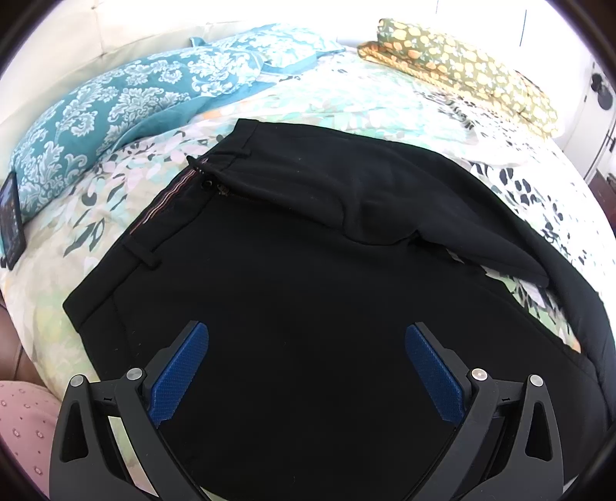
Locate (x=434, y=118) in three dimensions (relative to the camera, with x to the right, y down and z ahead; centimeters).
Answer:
(30.6, -32.3, 43.0)

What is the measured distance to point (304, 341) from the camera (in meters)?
0.140

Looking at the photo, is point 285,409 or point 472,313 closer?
point 285,409

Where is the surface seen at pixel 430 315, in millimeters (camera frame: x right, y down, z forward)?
(91, 44, 151)

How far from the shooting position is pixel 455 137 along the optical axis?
1.251 ft

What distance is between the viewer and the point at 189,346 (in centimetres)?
8.6

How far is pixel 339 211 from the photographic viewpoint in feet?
0.623

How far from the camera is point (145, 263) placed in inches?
6.52

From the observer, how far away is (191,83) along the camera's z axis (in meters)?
0.367

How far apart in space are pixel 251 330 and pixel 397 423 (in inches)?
4.33

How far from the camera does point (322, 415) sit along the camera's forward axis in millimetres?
114

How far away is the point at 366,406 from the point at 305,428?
3.8 centimetres

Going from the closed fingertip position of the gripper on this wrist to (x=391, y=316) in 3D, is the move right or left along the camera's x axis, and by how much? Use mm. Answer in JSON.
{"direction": "right", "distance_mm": 59}

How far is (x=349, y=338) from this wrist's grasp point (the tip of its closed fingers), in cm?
3.5

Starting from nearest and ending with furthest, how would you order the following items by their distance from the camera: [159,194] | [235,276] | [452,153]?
1. [235,276]
2. [159,194]
3. [452,153]

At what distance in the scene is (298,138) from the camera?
29.1 cm

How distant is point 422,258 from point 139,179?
1.136 feet

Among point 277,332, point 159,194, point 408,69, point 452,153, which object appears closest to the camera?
point 277,332

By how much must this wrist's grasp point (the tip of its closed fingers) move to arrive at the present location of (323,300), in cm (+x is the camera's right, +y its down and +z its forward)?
(1.2, -0.5, 2.5)

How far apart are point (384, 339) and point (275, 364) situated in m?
0.071

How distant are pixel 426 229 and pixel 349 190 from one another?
74 millimetres

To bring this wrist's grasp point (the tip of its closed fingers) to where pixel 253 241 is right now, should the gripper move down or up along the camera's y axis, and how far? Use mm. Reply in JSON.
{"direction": "up", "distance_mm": 45}

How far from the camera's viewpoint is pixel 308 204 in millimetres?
191

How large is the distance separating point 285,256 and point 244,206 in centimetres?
6.6

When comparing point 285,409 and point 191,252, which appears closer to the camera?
point 285,409

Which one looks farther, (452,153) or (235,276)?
(452,153)

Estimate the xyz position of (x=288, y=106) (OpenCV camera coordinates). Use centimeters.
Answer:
(-3.2, -28.2, 38.5)
